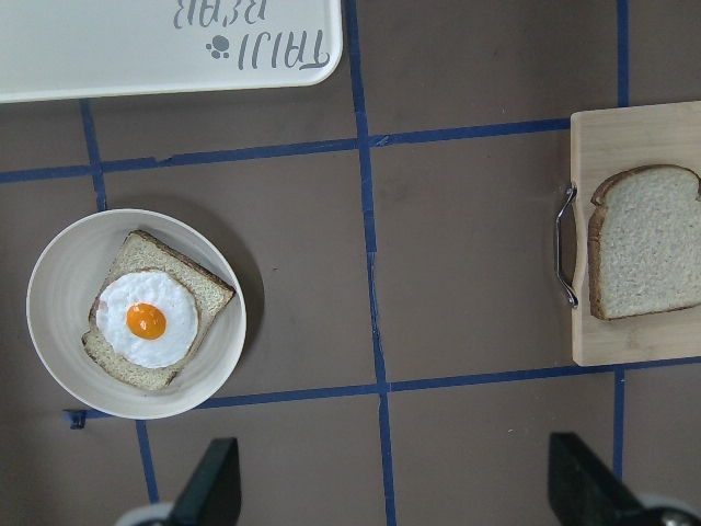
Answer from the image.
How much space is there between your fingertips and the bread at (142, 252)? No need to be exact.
I estimate 37 cm.

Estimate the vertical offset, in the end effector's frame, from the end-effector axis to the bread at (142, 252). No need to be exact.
You'd move 3 cm up.

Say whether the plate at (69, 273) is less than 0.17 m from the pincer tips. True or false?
False

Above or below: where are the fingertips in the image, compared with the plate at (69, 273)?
The fingertips appear below the plate at (69, 273) in the image.

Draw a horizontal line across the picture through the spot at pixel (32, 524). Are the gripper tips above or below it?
In the picture, the gripper tips are above the spot at pixel (32, 524).

